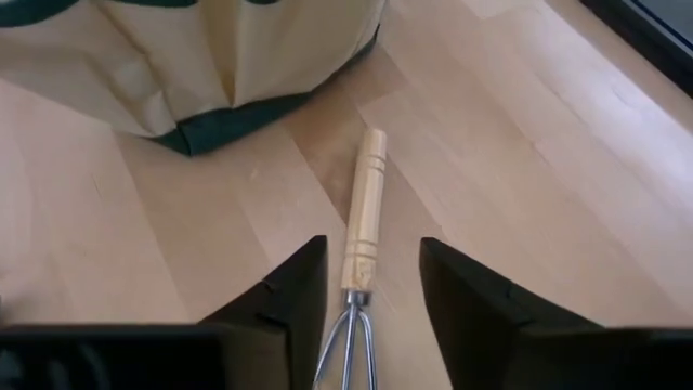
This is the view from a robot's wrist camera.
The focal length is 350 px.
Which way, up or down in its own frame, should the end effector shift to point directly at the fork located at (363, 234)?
Down.
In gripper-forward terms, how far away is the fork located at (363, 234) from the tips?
2.8 in.
